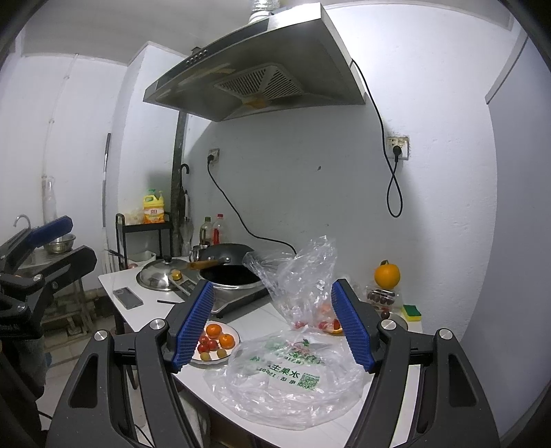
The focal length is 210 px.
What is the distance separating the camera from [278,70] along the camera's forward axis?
0.651 m

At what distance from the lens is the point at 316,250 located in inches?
24.88

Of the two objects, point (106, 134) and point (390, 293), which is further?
point (106, 134)

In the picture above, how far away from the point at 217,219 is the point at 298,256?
2.010 ft

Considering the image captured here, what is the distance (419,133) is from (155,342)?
0.934 metres

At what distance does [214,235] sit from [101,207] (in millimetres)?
1081

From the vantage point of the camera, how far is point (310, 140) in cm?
89.0

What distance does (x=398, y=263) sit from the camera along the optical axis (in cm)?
72.1

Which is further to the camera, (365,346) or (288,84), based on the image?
(288,84)

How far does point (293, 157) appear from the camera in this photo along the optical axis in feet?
3.086

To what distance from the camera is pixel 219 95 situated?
0.878 m

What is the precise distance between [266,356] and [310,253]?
0.326 m

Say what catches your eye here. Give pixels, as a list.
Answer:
- table [348, 427]

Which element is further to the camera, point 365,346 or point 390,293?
point 390,293

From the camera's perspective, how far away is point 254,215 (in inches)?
42.62

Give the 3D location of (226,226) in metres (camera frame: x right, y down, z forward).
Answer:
(-0.255, 0.008, 1.153)

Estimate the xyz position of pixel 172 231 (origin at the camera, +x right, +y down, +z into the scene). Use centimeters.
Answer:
(-68.4, 4.3, 132.9)

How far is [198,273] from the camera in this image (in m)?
0.779
